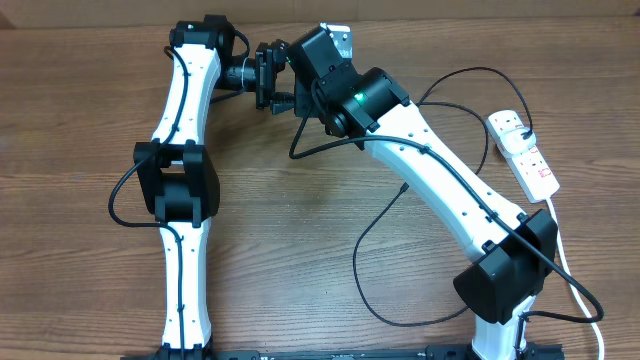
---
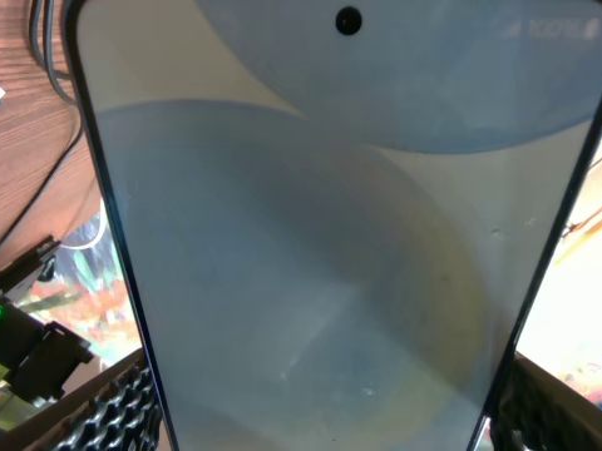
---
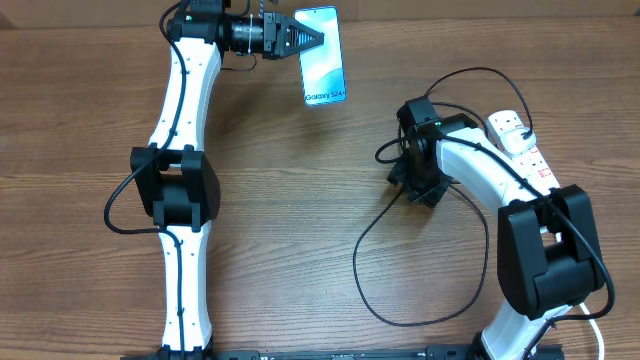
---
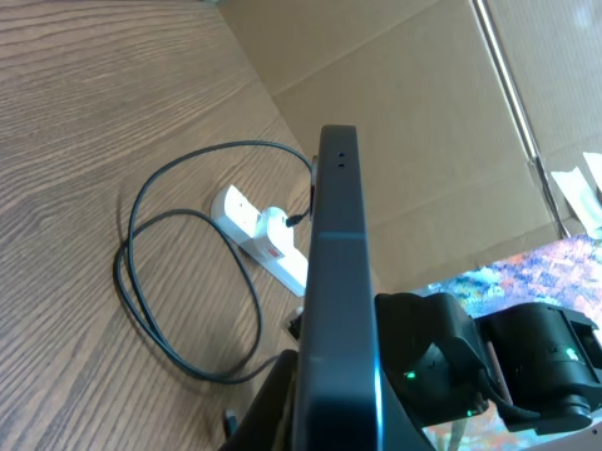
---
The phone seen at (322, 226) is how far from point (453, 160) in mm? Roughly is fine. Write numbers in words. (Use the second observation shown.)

Twenty-three millimetres

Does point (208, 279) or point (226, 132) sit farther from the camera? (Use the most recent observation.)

Point (226, 132)

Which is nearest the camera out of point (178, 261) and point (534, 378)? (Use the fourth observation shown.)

Point (534, 378)

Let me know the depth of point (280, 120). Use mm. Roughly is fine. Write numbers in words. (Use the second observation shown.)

Sixty-two millimetres

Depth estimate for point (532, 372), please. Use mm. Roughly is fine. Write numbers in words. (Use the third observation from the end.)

Seventy-eight millimetres

